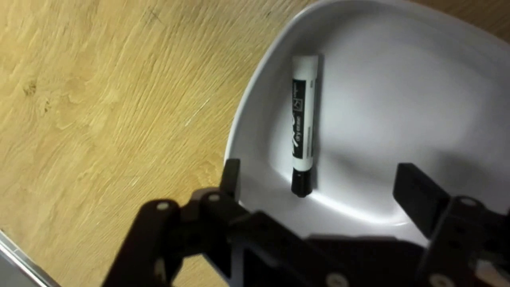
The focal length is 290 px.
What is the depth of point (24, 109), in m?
0.35
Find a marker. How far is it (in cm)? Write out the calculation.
Pixel: (304, 120)
Opposite edges: (292, 125), (313, 126)
Apparent size = sqrt((313 - 292)**2 + (126 - 125)**2) = 21 px
Real size ~ 1.7 cm
Distance from the camera = focal length * real size / apparent size = 290 * 1.7 / 21 = 23.5 cm
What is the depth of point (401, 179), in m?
0.15
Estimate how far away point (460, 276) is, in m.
0.07
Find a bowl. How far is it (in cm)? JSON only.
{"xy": [383, 80], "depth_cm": 21.0}
